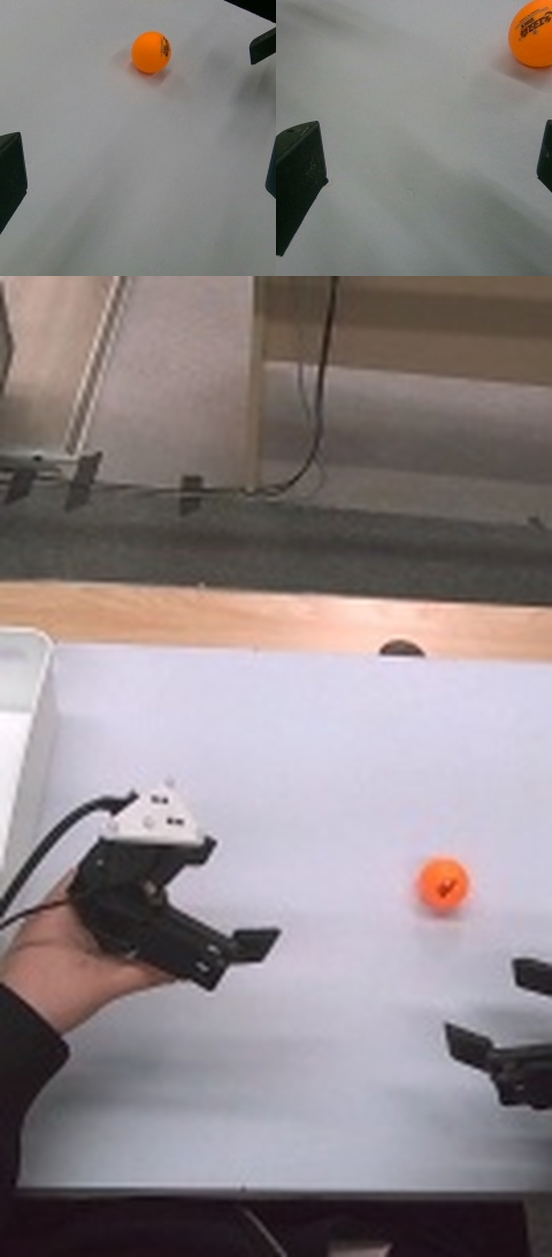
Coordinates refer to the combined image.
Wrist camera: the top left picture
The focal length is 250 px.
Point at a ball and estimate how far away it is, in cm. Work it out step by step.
Position in the image: (152, 52)
Opposite edges: (151, 31), (151, 74)
Apparent size = 74 - 31 = 43 px
True size: about 4.1 cm
Depth = focal length * true size / apparent size = 250 * 4.1 / 43 = 23.8 cm
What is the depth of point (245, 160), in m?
0.223
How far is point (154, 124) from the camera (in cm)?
22.7
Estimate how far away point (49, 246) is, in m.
0.154
